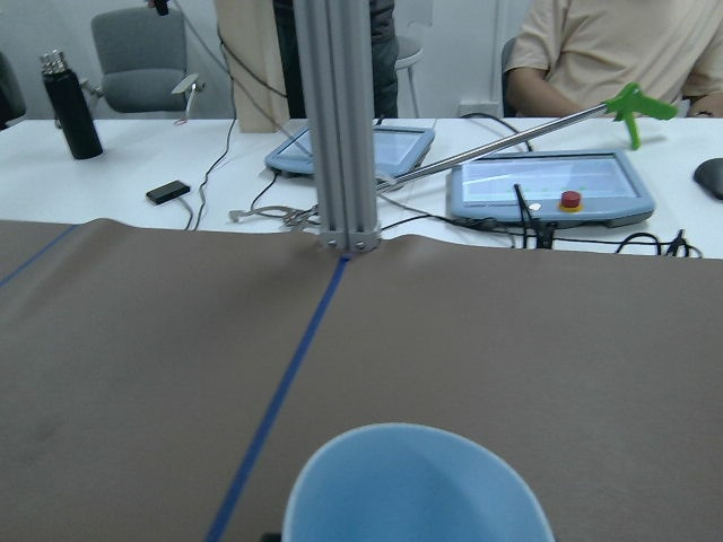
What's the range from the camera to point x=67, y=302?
0.570 m
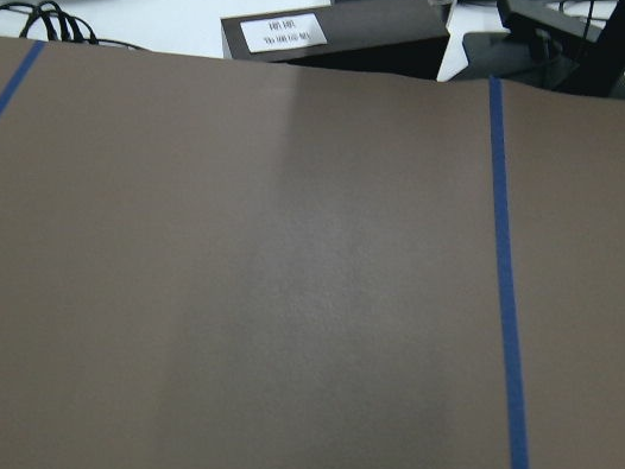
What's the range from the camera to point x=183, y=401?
0.310 m
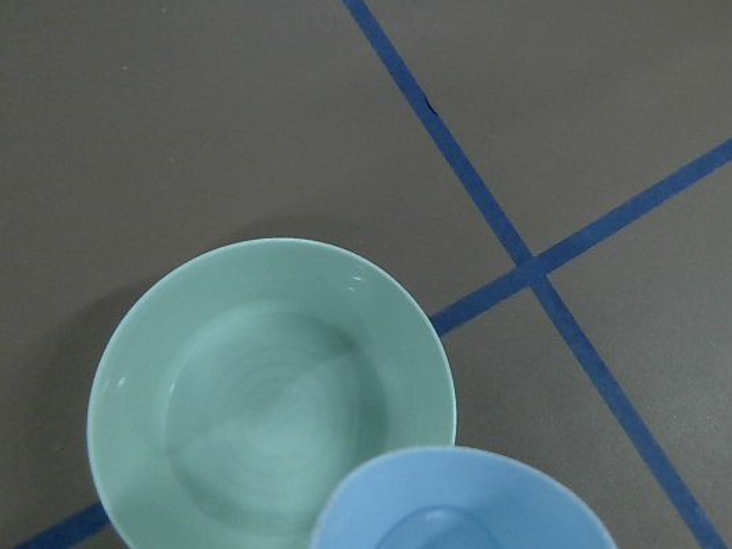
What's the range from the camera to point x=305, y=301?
0.260 m
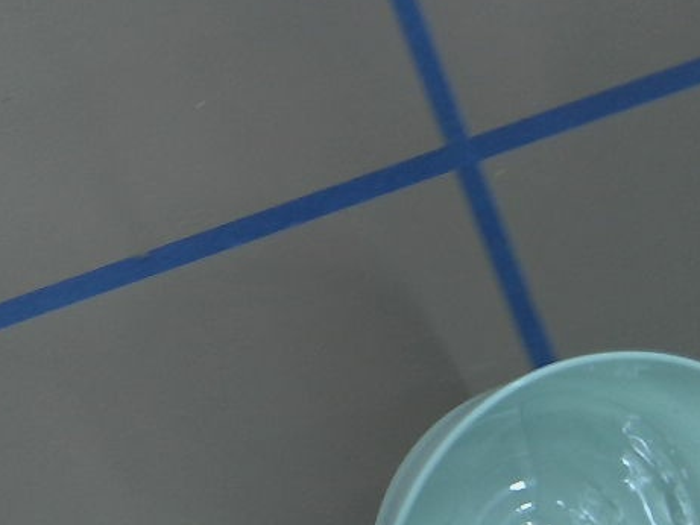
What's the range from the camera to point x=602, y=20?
0.269 m
